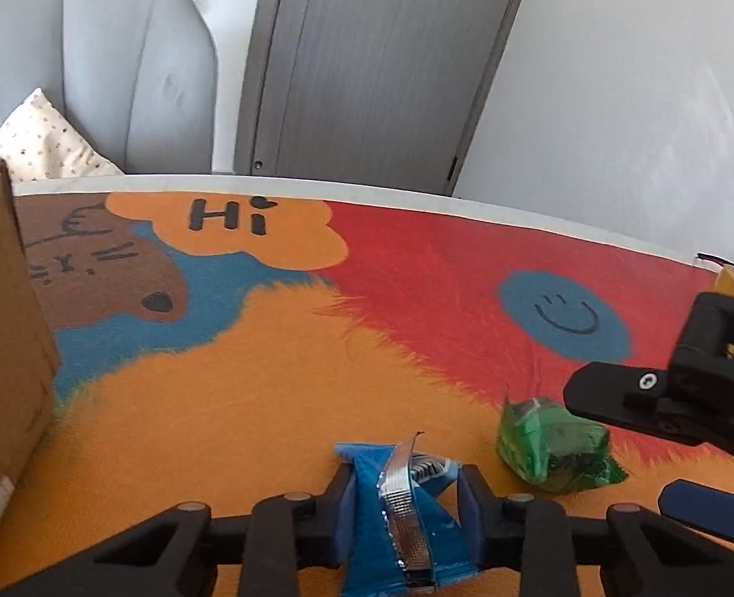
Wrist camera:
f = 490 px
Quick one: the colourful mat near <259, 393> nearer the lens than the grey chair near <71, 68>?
Yes
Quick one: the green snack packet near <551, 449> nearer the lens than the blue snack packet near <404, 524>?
No
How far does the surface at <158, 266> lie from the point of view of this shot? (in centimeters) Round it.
I'd estimate 24 cm.
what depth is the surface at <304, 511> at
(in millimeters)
Depth: 99 mm.
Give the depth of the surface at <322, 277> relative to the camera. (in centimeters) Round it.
Roughly 26 cm.
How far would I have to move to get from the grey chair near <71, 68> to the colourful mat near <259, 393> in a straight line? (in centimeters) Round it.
Straight line: 69 cm.
